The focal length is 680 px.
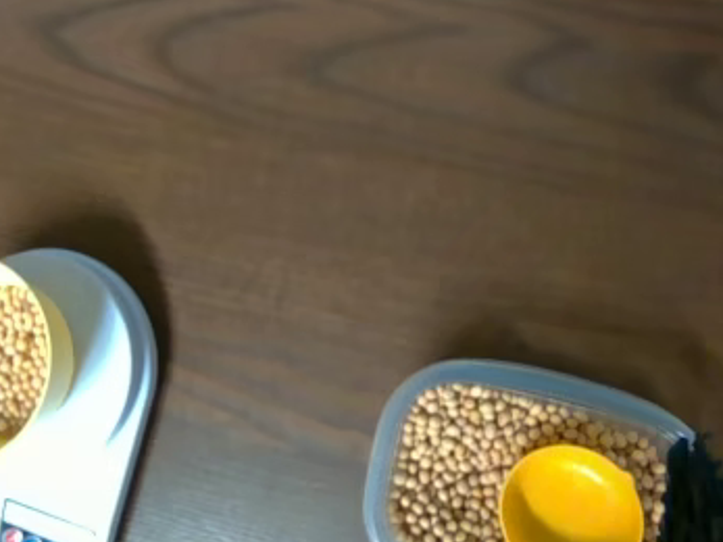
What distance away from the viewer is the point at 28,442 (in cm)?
39.9

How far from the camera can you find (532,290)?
1.364ft

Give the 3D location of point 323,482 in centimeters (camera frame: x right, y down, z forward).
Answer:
(-2.4, 13.0, 41.0)

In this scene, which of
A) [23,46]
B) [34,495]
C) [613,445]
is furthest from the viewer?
[23,46]

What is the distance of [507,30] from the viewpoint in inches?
17.39

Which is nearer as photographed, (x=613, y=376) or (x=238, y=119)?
(x=613, y=376)

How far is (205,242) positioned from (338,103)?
4.96 inches

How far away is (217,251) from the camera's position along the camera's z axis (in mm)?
437

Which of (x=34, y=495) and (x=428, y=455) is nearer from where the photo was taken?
(x=428, y=455)

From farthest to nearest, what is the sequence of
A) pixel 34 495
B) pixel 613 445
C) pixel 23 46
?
pixel 23 46 > pixel 34 495 > pixel 613 445

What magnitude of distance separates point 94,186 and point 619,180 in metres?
0.338

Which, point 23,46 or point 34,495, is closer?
point 34,495

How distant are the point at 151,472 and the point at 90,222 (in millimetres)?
173

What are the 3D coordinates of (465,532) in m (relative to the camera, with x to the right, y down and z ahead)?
(0.053, 0.135, 0.351)

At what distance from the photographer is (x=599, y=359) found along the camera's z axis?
0.407 meters

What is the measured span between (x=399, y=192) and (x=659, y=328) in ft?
0.564

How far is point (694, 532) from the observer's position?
84mm

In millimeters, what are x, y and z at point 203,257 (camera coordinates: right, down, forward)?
(-105, -9, 437)

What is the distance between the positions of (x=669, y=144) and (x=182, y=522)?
1.236ft

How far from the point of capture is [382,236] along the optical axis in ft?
1.408

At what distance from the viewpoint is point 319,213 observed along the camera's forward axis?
43.5 cm

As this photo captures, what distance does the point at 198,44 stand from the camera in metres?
0.459

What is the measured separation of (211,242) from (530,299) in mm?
203
